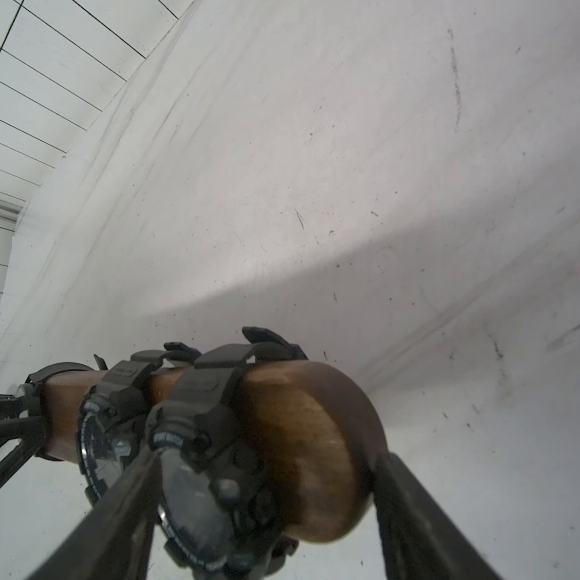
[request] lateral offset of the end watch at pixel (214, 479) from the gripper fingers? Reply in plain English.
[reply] In the left-right direction, the end watch at pixel (214, 479) is displaced from the claw by 16 mm left.
